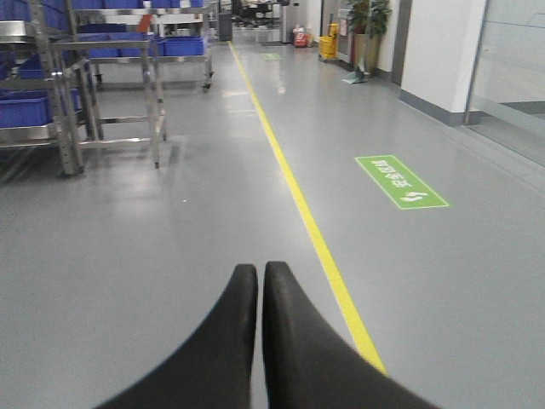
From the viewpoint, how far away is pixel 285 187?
7.874ft

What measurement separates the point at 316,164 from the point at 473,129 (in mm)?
1488

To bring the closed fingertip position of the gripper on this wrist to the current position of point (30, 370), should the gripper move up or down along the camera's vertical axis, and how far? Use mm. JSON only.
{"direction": "down", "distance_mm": 513}

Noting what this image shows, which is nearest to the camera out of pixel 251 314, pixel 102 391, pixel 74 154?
pixel 251 314

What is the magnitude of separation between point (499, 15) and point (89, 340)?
3.195 metres

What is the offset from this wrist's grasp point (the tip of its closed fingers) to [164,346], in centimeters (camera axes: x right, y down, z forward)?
(-30.8, 47.2, 120.0)

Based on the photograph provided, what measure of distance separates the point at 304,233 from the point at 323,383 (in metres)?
1.885

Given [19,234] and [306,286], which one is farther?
[19,234]

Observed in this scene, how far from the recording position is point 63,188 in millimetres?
2419

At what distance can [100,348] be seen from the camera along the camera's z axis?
131.6 cm

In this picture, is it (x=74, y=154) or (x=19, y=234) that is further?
(x=74, y=154)

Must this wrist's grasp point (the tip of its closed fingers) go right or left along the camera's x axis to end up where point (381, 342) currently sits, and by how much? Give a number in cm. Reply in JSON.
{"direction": "right", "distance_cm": 37.2}

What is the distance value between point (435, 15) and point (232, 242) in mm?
2818

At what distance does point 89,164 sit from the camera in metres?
2.770

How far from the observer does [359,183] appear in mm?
2429

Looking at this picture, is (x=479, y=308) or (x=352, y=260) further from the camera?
(x=352, y=260)

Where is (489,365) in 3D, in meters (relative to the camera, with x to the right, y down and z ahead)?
(0.665, 0.529, 1.249)

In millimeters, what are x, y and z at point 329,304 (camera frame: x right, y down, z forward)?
(233, 422, 1494)

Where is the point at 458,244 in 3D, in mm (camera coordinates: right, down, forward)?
(850, 256, 1846)

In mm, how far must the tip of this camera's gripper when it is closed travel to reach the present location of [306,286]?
1510

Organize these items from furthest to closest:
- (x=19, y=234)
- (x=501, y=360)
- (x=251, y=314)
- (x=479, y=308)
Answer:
(x=19, y=234) → (x=479, y=308) → (x=501, y=360) → (x=251, y=314)

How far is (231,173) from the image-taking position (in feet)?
8.520

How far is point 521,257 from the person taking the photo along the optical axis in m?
1.754

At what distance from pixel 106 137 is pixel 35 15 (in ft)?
4.175

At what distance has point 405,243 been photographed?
1.855 m

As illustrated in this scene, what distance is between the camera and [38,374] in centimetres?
123.0

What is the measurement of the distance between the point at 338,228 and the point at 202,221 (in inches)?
25.72
